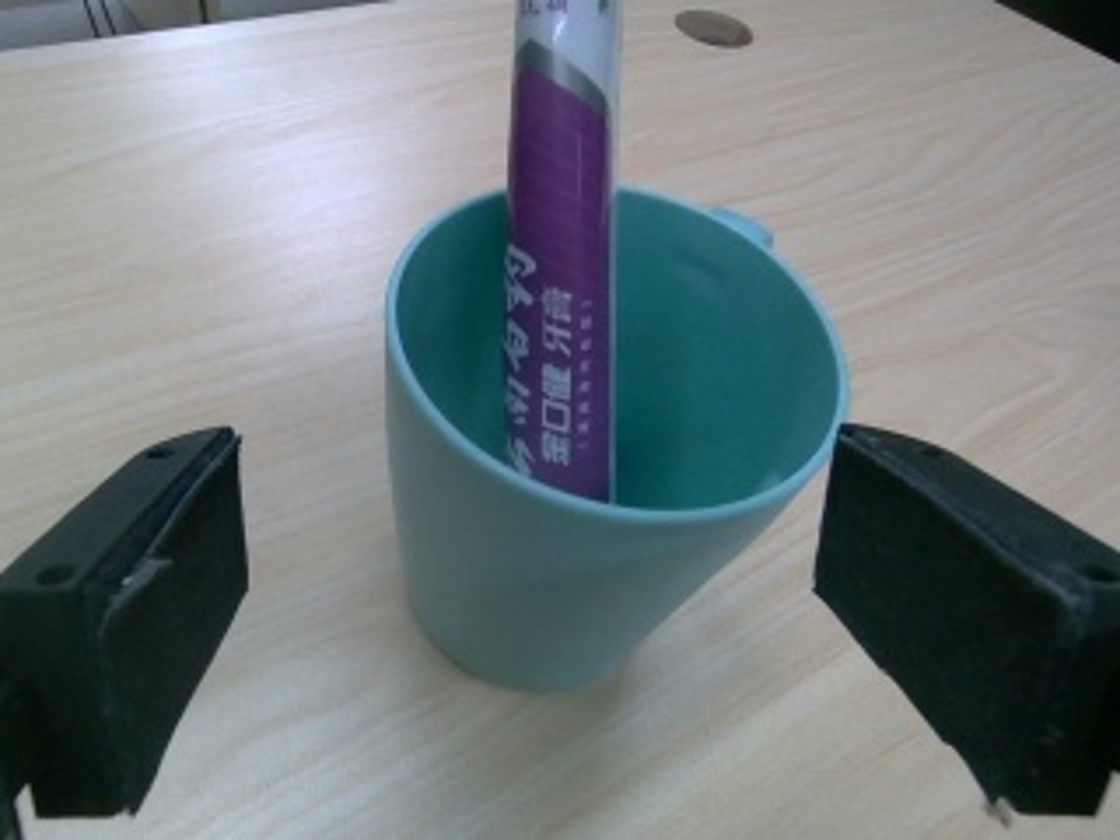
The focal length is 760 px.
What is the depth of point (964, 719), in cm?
7.4
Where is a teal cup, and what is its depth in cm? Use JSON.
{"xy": [547, 572], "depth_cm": 13.5}
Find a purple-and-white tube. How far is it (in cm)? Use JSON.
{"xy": [565, 99], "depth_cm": 12.9}
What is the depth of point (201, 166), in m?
0.320
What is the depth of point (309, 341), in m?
0.265
